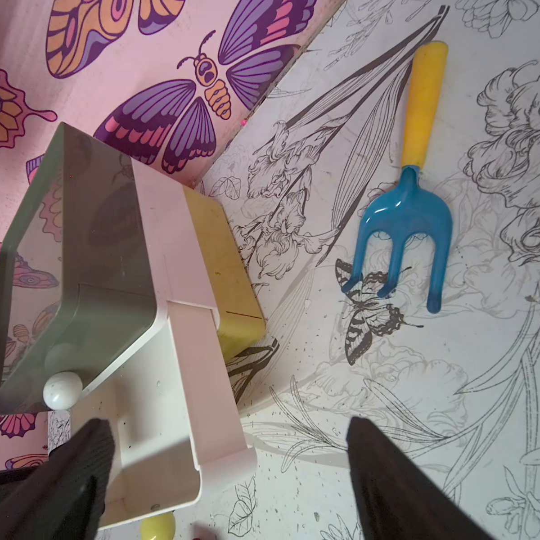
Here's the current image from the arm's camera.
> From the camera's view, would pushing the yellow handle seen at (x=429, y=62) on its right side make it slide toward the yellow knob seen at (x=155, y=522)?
yes
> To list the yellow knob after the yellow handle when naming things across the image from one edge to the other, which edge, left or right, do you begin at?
right
